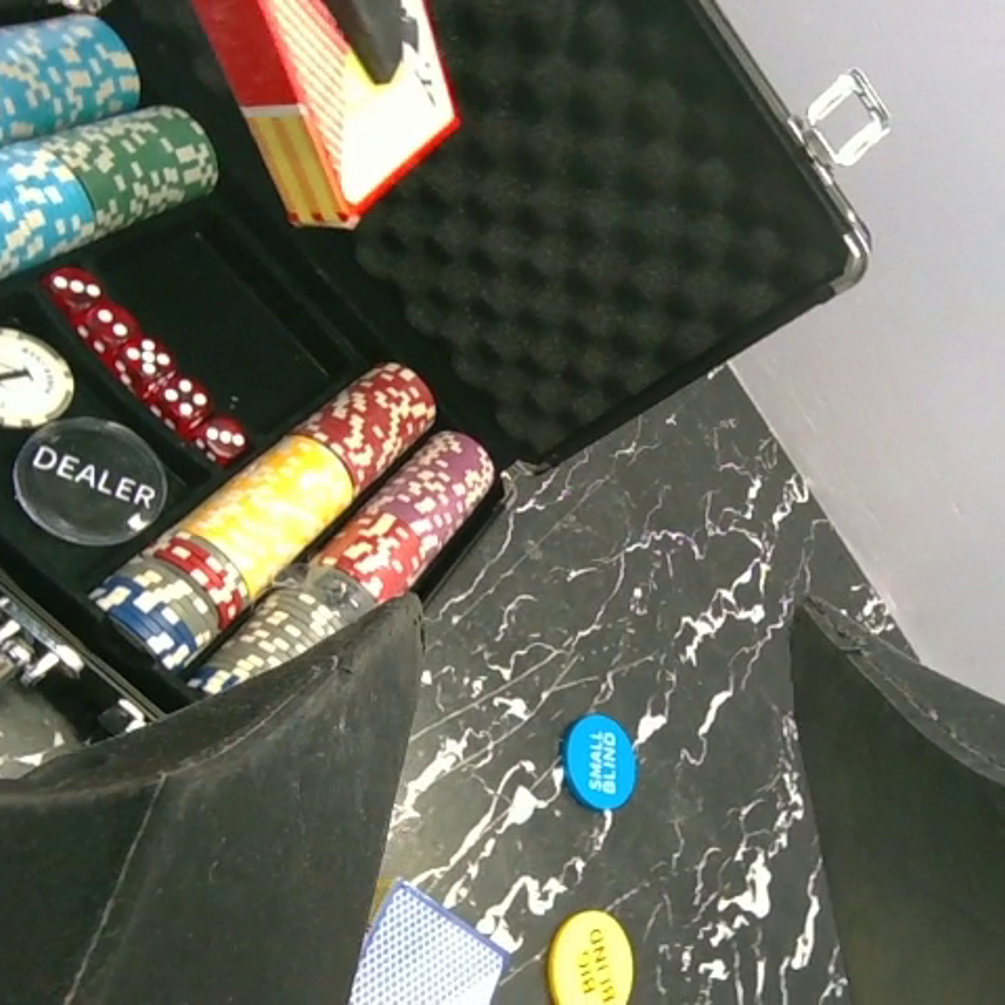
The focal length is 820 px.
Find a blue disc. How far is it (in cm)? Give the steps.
Location: (597, 754)
Edges: (599, 715), (599, 809)
Size in the image = 809 - 715 = 94 px
Real size ~ 5.0 cm
Depth = focal length * real size / size in the image = 820 * 5.0 / 94 = 43.6 cm
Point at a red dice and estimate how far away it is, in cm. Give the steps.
Location: (179, 398)
Edges: (160, 382), (200, 422)
Size in the image = sqrt((200 - 160)**2 + (422 - 382)**2) = 57 px
Real size ~ 2.1 cm
Depth = focal length * real size / size in the image = 820 * 2.1 / 57 = 30.2 cm
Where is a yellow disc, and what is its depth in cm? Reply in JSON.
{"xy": [593, 951], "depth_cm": 39.5}
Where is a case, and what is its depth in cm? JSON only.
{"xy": [631, 214], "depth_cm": 34.4}
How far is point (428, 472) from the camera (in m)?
0.38
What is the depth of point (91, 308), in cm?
31.5
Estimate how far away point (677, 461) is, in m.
0.62
